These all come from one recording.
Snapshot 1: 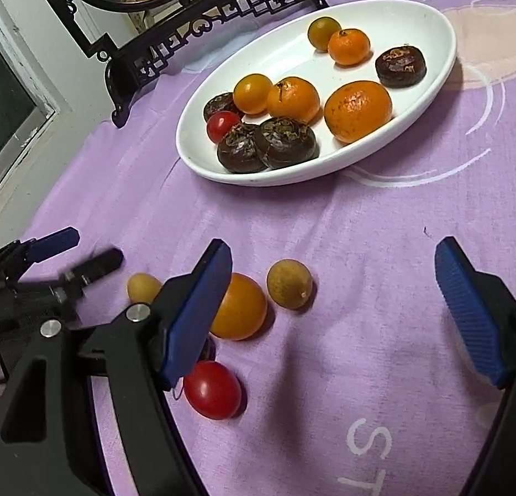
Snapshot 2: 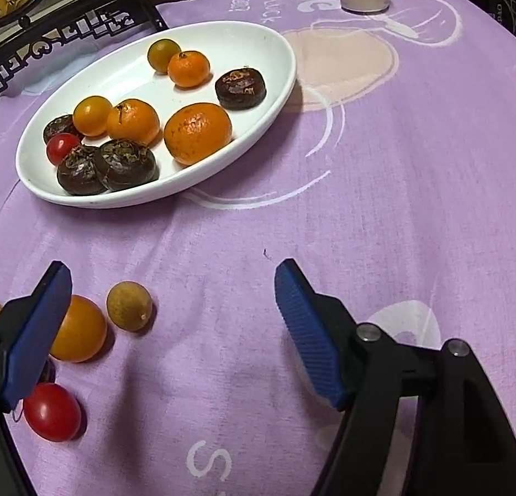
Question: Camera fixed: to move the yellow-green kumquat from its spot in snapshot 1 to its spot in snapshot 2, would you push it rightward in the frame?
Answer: no

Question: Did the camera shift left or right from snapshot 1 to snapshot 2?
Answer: right

